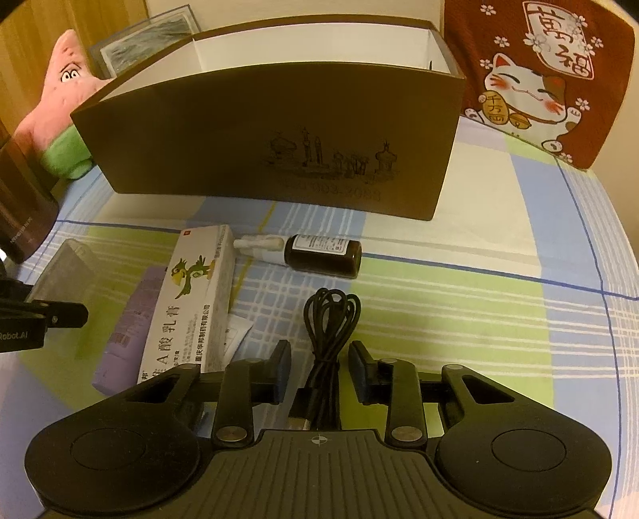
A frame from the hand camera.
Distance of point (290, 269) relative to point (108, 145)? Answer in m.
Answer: 0.222 m
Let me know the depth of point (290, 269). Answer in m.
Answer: 0.206 m
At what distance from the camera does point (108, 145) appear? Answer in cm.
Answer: 21.5 cm
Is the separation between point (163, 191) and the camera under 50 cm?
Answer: yes
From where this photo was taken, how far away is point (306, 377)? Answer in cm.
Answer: 16.3 cm
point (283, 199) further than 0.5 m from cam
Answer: no
